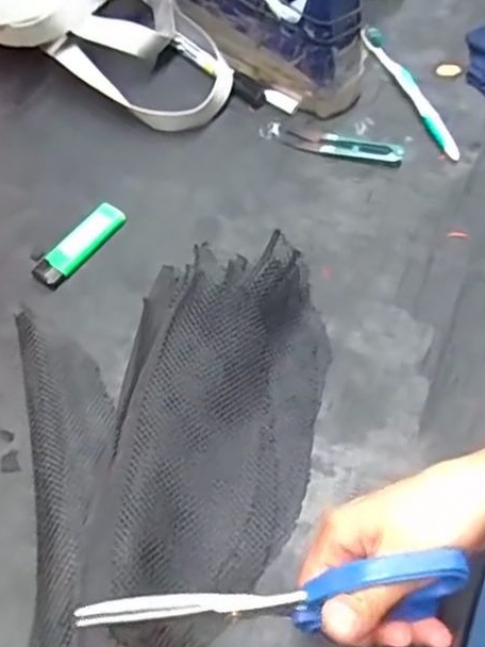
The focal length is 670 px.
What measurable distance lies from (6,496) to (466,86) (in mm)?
511

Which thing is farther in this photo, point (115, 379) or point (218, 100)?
point (218, 100)

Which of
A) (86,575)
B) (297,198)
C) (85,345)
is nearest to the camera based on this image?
(86,575)

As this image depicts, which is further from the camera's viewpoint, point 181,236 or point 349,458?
point 181,236

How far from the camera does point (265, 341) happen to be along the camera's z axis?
47.0cm

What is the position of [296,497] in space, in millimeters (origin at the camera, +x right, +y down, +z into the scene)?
(34, 107, 428)

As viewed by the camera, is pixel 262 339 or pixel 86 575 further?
pixel 262 339

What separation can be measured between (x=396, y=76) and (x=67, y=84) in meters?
0.30

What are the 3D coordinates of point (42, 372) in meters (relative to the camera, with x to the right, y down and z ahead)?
(-0.136, 0.032, 0.467)

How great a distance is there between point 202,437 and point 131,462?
0.05 metres

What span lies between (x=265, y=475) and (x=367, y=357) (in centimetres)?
11.1

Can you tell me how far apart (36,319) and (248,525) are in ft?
0.68

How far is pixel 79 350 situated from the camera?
0.48m

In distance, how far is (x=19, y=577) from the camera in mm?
408

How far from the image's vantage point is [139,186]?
55.5cm

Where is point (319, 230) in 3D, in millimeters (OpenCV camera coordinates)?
(61, -74, 526)

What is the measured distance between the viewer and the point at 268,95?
1.950ft

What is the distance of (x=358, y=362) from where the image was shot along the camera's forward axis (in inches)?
18.63

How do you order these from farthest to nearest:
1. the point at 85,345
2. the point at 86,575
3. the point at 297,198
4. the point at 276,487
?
the point at 297,198
the point at 85,345
the point at 276,487
the point at 86,575

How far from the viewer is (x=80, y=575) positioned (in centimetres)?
37.7

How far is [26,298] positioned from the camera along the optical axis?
499 millimetres

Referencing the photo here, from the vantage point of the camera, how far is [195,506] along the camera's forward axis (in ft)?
1.36

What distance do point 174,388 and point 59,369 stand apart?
8.7cm
